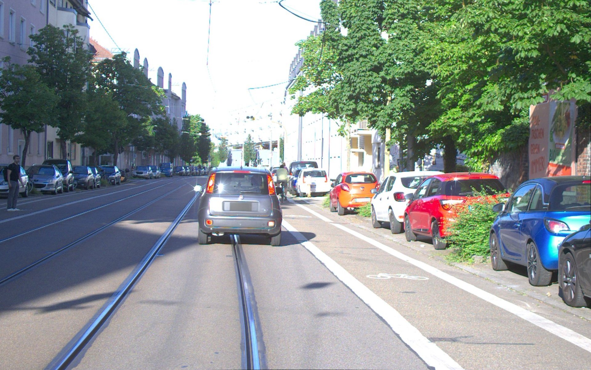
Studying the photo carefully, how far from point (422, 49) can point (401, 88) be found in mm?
1687

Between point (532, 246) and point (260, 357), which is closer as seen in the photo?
point (260, 357)

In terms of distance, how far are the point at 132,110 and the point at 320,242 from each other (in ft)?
192

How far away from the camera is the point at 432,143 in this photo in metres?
42.5

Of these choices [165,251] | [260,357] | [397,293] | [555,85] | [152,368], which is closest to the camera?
[152,368]

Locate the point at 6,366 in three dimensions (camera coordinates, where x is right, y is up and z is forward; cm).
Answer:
(-215, -137, 791)

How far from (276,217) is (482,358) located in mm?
10928

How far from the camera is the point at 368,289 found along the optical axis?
1350 centimetres

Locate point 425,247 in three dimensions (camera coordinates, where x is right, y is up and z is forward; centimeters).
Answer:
(271, -134, 2160)

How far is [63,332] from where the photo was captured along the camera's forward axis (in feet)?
31.1

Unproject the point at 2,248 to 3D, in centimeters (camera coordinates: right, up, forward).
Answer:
(-511, -117, 1852)

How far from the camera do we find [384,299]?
40.8 feet

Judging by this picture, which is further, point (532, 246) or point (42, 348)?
point (532, 246)

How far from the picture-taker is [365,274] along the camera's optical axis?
15447 mm

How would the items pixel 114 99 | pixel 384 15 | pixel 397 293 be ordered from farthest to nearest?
pixel 114 99, pixel 384 15, pixel 397 293

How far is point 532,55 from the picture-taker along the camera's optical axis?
19.8 m

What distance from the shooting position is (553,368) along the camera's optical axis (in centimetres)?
839

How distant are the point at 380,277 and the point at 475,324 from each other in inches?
176

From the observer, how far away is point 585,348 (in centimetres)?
935

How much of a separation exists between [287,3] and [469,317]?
53.8 ft

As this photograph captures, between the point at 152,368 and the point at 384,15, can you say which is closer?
the point at 152,368

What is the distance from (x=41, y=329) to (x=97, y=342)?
31.7 inches

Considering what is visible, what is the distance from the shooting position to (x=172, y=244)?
19.9 m
